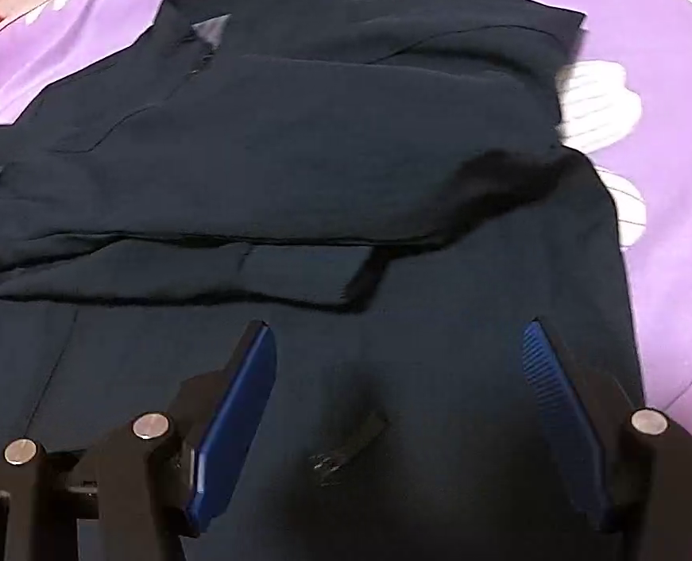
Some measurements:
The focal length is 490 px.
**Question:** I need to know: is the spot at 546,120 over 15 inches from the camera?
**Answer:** No

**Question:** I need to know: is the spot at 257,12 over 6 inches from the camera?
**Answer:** Yes

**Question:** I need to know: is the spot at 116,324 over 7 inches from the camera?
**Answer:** Yes

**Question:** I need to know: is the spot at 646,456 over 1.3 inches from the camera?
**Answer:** Yes

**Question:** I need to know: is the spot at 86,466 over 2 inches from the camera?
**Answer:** Yes

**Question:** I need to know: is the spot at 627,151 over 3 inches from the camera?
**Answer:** Yes

